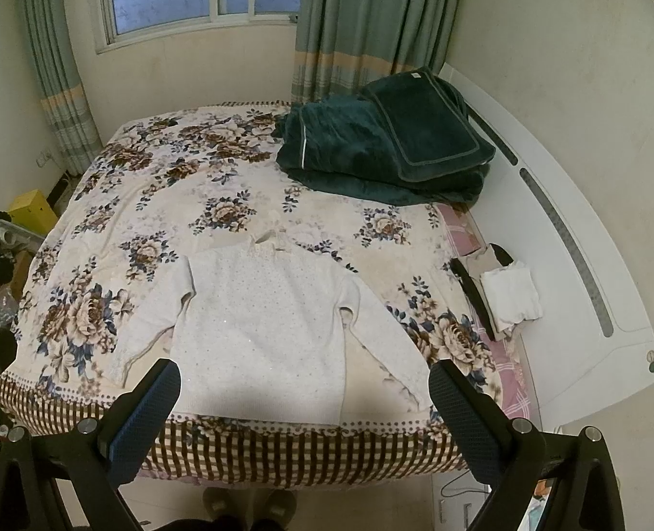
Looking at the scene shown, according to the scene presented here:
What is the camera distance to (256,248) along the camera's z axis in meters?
0.913

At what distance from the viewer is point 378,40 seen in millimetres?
1344

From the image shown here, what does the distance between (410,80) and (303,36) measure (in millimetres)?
657

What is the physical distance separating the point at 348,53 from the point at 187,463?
196.6cm

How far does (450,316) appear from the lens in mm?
877

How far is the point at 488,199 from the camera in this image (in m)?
1.119

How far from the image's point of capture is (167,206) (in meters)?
0.973

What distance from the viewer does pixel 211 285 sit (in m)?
0.816

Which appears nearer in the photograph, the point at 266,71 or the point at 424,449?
the point at 424,449

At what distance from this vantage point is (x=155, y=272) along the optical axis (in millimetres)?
815

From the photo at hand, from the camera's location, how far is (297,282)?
0.864m

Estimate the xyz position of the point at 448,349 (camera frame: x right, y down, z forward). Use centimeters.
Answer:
(36.4, 24.4, 81.1)

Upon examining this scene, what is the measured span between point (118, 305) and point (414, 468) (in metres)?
0.950

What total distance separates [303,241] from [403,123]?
629mm

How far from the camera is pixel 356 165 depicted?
1056 millimetres

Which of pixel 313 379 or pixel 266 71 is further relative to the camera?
pixel 266 71

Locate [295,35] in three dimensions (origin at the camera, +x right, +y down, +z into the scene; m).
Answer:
(-0.154, -1.343, 1.355)

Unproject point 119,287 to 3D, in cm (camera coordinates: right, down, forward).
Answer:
(-64.1, 6.3, 76.7)

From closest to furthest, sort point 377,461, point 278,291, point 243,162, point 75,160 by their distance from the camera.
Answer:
point 377,461
point 278,291
point 243,162
point 75,160

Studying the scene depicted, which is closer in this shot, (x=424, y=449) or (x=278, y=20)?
(x=424, y=449)

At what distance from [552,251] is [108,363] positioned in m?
1.401

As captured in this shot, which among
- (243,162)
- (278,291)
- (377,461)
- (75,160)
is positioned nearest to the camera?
(377,461)

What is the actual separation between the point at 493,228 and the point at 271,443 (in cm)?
110.7
